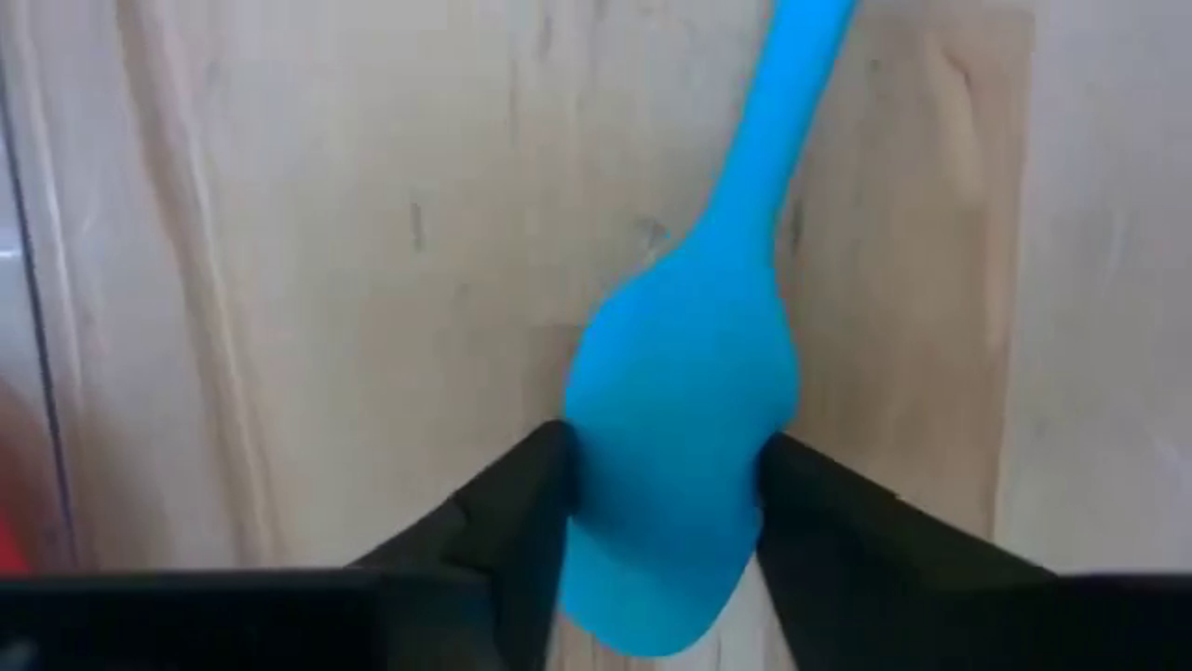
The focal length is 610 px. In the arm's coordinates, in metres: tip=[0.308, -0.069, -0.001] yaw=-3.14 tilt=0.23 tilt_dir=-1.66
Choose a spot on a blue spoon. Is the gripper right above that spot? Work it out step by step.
Blue spoon: at (684, 369)
Going straight down, the gripper lands at: (656, 446)
Error right in the image ≈ 0.003 m
Error up in the image ≈ 0.017 m
Image right, in the arm's axes = (cos(yaw), sin(yaw)) = (cos(-3.14), sin(-3.14)) = (-1.000, -0.002)
Image up, in the arm's axes = (-sin(yaw), cos(yaw)) = (0.002, -1.000)
Move = error right × image right + error up × image up = 0.003 × (-1.000, -0.002) + 0.017 × (0.002, -1.000) = (-0.003, -0.017) m
Goal = tip + move = (0.308, -0.069) + (-0.003, -0.017) = (0.305, -0.086) m
Distance to move = √((-0.003)² + (-0.017)²) = 0.017 m
Lined up (within 0.02 m)? 0.017 < 0.02, so yes
